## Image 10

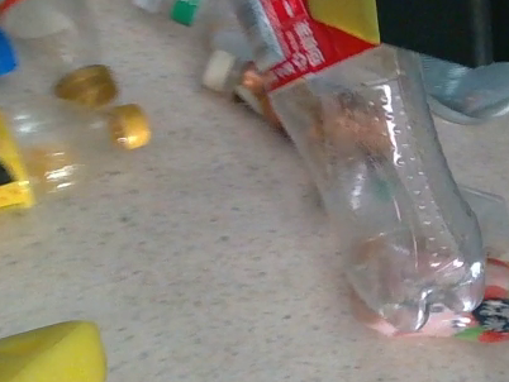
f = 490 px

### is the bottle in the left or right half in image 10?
Right

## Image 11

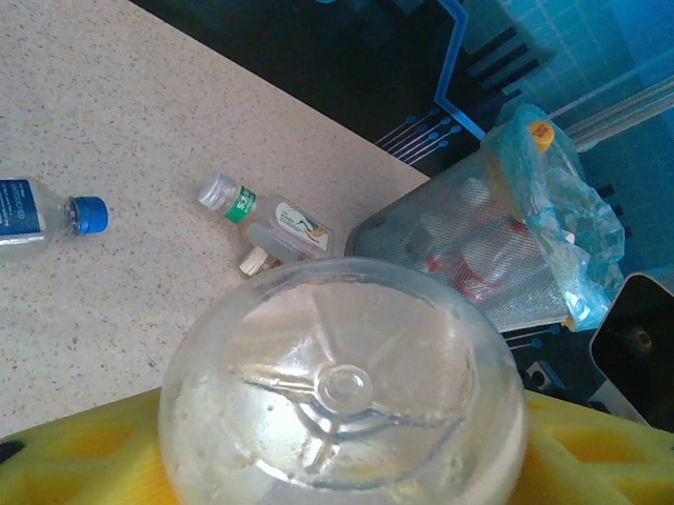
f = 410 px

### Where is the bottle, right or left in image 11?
Left

